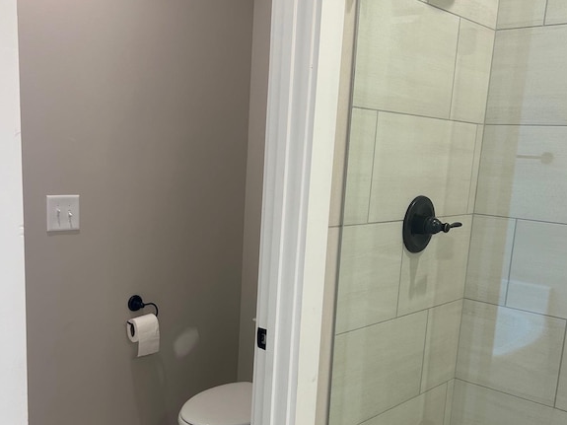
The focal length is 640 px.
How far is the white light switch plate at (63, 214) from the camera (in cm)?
227.0
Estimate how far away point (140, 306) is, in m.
2.562
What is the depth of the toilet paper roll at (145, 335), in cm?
254.1
